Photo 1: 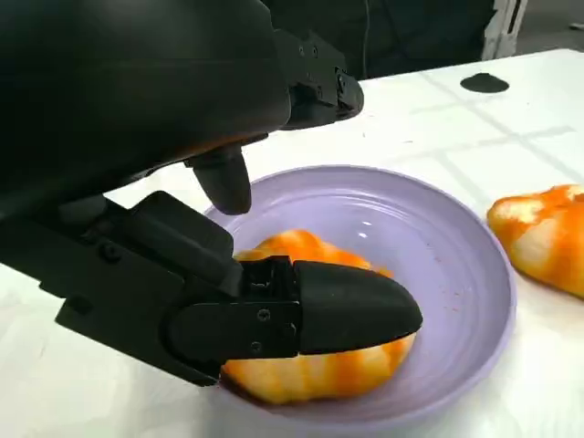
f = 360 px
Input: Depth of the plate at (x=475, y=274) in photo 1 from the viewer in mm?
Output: 212 millimeters
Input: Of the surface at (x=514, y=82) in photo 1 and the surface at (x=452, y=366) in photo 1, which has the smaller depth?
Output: the surface at (x=452, y=366) in photo 1
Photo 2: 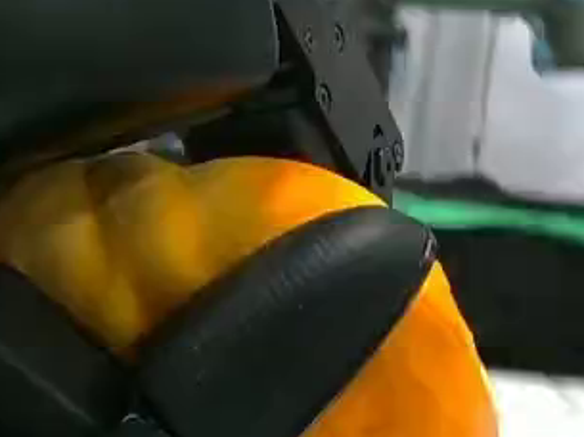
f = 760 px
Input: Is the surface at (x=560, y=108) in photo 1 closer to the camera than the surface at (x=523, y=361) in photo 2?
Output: yes
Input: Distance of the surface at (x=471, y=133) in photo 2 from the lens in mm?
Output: 1669 millimeters
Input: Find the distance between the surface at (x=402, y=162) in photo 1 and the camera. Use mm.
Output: 340 millimeters
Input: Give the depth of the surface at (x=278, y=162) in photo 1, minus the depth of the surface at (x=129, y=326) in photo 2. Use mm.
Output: 273 millimeters
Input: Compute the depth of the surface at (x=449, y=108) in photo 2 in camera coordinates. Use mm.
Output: 1674 millimeters
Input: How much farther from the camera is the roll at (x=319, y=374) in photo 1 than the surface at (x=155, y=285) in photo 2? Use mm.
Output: 63 millimeters
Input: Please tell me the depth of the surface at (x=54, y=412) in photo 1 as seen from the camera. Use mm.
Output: 181 millimeters
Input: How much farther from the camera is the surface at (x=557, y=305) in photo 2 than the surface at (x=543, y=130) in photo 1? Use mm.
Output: 398 millimeters
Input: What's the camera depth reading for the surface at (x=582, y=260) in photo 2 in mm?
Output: 770 millimeters
